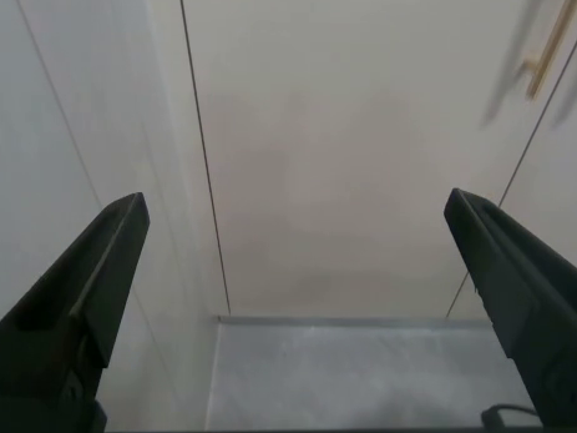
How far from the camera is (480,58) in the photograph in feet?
1.399

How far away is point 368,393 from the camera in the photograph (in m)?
0.757

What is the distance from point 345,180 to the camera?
53.3 centimetres

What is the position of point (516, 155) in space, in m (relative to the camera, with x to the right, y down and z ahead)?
(0.281, -0.076, 0.513)

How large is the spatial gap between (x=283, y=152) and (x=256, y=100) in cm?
7.7

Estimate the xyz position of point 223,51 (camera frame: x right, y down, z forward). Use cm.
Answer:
(-6.6, -16.7, 41.1)

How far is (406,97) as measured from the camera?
45.6 centimetres

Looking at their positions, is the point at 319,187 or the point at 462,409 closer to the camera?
the point at 319,187

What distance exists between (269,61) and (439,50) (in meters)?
0.173

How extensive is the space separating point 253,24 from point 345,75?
109 mm

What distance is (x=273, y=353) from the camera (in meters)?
0.809

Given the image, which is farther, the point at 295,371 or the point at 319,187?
the point at 295,371

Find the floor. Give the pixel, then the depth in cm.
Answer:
(371, 379), 77.7 cm

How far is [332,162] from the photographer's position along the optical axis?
513mm

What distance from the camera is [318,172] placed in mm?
524

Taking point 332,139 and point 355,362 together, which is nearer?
point 332,139

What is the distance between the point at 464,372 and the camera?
797 millimetres

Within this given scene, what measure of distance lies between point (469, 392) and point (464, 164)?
48.3 cm
